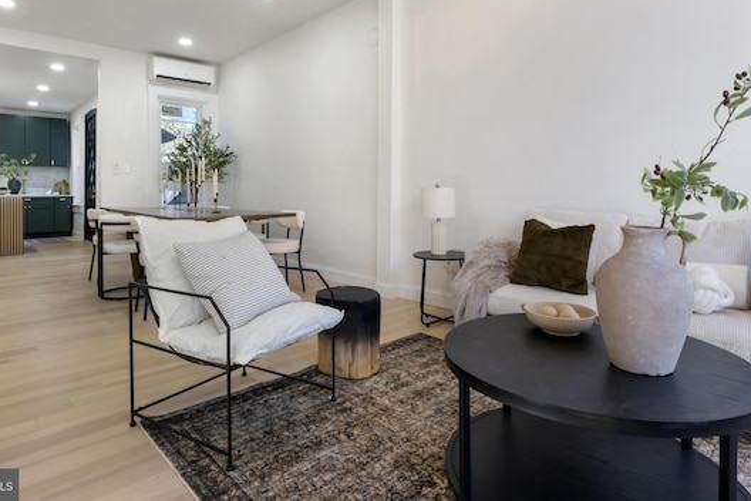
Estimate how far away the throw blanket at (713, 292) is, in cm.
210.5
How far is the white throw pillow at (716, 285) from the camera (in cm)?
218.8
